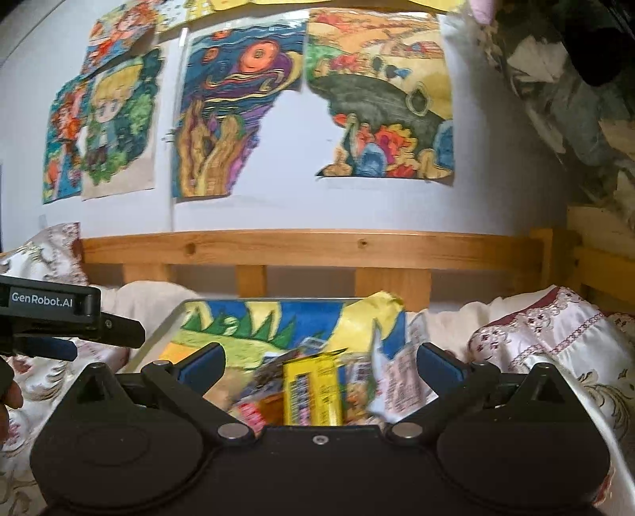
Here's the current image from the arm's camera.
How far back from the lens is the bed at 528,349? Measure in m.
0.226 m
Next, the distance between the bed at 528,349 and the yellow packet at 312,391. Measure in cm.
21.0 cm
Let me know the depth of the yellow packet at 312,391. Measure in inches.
9.9 in
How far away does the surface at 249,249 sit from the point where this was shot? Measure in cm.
45.5 cm
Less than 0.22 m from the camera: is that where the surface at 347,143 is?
nope
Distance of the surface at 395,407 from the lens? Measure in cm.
24.7 cm
